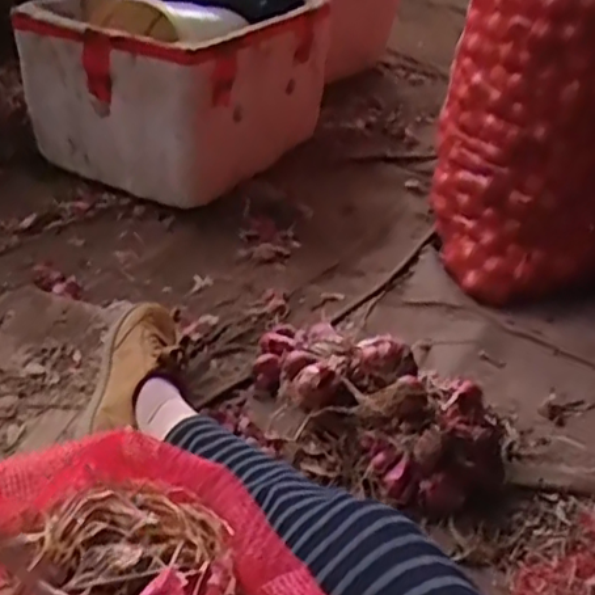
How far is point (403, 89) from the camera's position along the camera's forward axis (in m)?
2.362

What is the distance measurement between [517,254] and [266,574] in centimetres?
96.7

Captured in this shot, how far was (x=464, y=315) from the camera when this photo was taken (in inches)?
50.47

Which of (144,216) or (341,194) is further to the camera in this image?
(341,194)

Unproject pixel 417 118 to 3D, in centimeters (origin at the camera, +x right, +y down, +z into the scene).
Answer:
(35.5, -53.0, 225.6)

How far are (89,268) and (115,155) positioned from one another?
0.929 feet

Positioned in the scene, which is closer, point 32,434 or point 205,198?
point 32,434

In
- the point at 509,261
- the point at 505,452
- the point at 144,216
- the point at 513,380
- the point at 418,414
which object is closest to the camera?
the point at 418,414

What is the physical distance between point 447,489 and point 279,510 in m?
0.351

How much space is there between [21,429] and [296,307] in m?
0.485

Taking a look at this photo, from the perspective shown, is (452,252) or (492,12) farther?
(452,252)

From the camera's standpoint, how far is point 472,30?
1.258 meters

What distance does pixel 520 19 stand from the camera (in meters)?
1.112

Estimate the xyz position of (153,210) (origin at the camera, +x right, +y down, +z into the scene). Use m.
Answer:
(-0.278, -0.169, 1.458)

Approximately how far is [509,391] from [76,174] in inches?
37.72

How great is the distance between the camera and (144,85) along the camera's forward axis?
1.299 meters

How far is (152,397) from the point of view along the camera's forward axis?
867 mm

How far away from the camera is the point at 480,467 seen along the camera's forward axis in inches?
35.76

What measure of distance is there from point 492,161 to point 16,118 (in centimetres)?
93.5

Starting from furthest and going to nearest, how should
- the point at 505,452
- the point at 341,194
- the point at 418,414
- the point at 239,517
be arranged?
the point at 341,194 > the point at 505,452 > the point at 418,414 > the point at 239,517

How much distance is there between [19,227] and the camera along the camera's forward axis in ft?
4.503

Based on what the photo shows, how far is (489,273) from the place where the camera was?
52.93 inches

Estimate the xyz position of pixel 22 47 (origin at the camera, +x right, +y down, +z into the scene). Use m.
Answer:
(-0.519, -0.472, 1.422)
